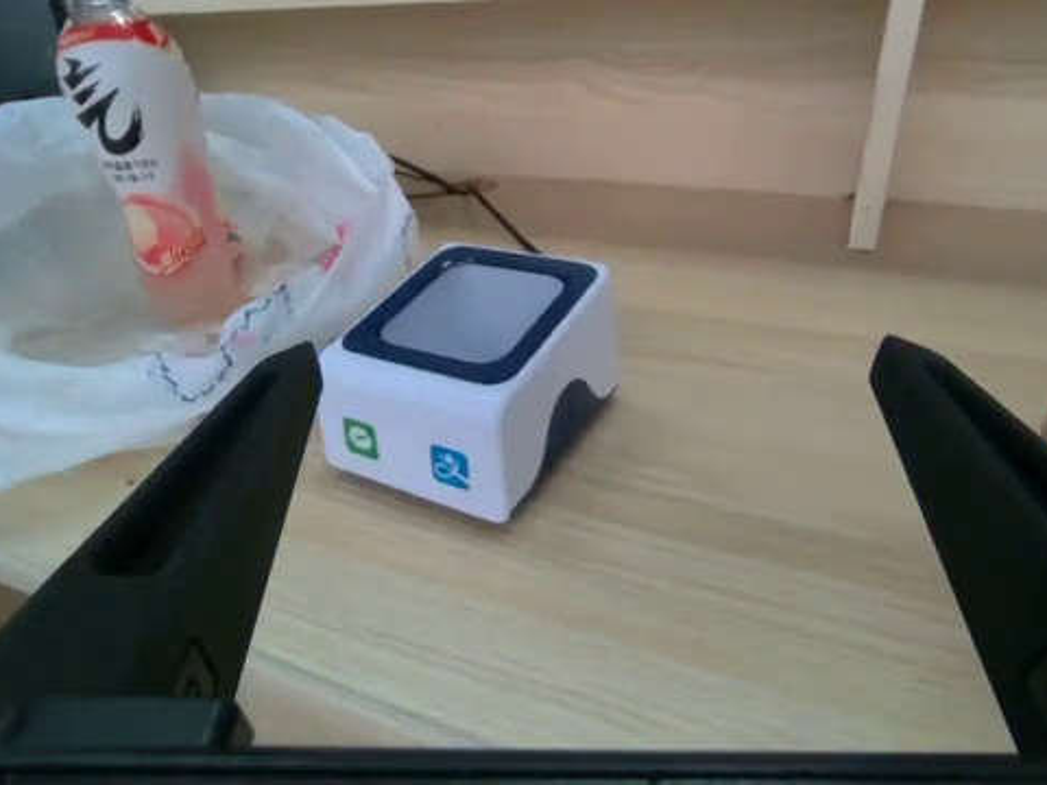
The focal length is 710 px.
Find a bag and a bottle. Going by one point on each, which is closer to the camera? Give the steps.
Bag: pixel (25, 373), depth ≈ 35.1 cm
Bottle: pixel (123, 66), depth ≈ 38.6 cm
Compare the depths: 35.1 < 38.6
Closer: bag
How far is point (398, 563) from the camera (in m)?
0.28
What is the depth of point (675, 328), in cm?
42.1
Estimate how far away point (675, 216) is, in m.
0.57
